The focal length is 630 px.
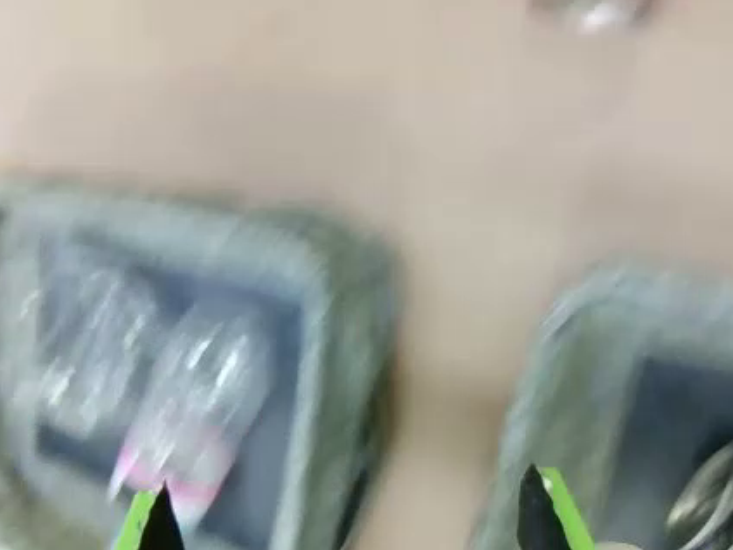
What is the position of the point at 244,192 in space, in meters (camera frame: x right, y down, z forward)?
(-0.063, -0.043, 0.325)

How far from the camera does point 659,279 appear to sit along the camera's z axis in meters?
0.19

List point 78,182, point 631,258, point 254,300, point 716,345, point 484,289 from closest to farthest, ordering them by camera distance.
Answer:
point 716,345
point 631,258
point 484,289
point 254,300
point 78,182

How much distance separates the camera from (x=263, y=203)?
0.32m

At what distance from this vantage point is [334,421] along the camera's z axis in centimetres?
25.5

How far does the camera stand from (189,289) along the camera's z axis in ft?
1.09

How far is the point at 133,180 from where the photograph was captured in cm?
35.5

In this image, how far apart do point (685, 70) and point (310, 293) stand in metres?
0.18

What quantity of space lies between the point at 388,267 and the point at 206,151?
12.3 cm

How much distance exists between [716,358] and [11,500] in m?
0.44

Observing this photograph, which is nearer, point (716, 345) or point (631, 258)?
point (716, 345)

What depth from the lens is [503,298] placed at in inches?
10.86

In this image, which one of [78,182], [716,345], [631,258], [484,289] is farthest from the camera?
[78,182]

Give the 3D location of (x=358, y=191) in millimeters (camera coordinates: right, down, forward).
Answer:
(-3, -40, 299)

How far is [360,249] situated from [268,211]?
0.06 metres

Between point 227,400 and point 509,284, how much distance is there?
5.74 inches

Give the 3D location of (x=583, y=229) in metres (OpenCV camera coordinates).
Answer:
(0.093, -0.021, 0.260)

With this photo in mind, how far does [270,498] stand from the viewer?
0.32 m

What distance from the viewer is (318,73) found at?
303 millimetres

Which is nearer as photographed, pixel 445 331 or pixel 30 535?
pixel 445 331

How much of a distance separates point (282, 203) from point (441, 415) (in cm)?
13.1

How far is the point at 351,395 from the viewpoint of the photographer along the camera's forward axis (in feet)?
0.87

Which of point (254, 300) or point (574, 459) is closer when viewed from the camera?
point (574, 459)
